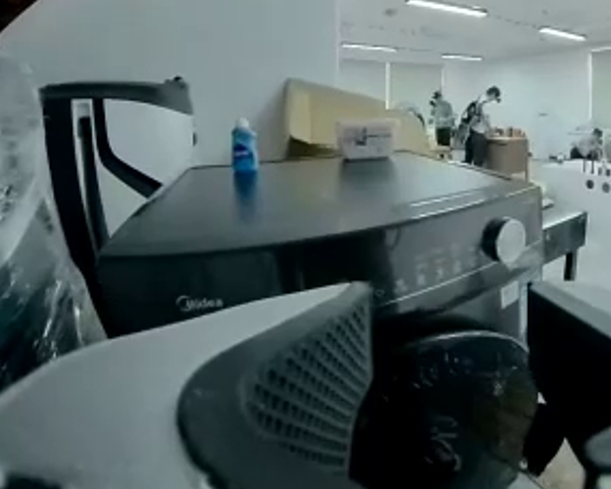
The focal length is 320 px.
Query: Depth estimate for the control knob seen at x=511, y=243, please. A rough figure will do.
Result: around 40cm
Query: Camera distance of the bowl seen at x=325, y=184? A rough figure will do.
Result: No bowl in view, so I can't say.
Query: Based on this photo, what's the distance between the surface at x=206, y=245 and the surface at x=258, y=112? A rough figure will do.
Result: around 145cm
